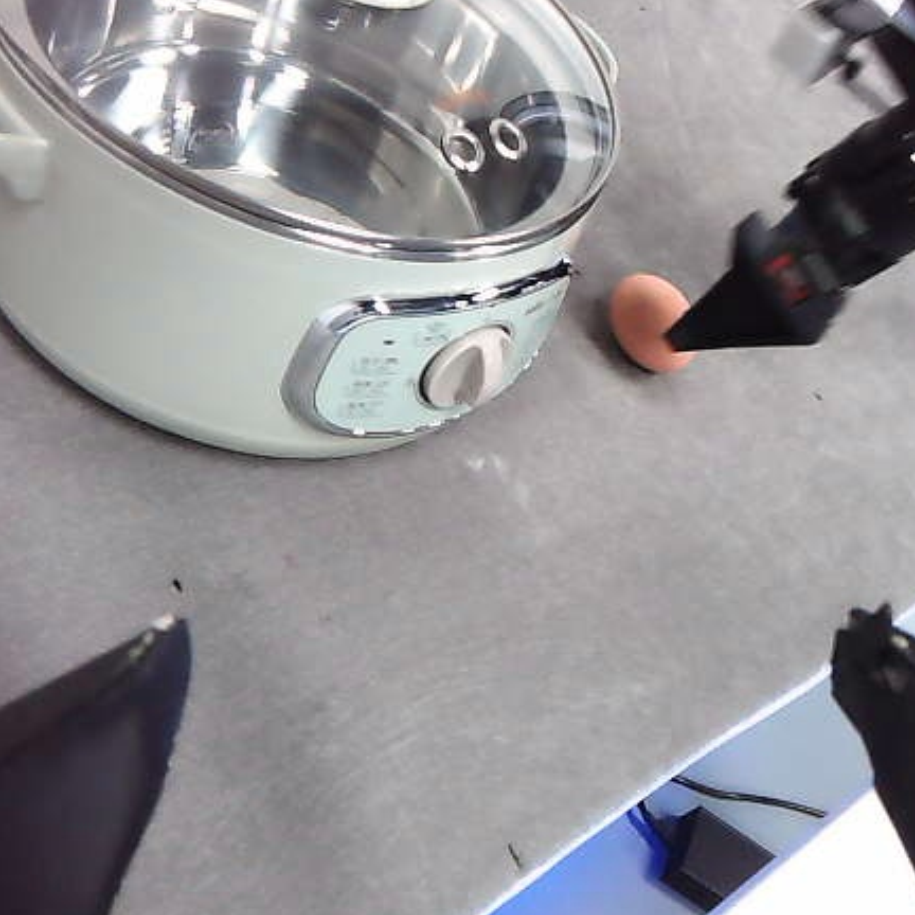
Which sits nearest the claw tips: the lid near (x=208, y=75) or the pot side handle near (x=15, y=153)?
The pot side handle
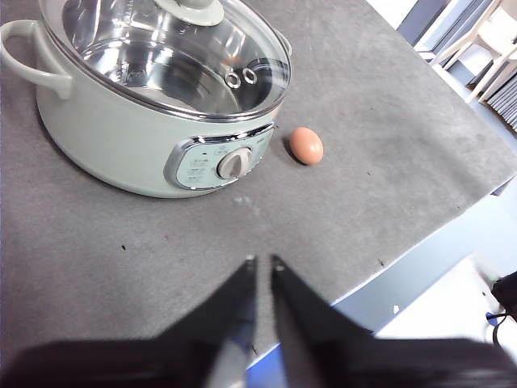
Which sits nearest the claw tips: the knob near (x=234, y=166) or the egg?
The knob
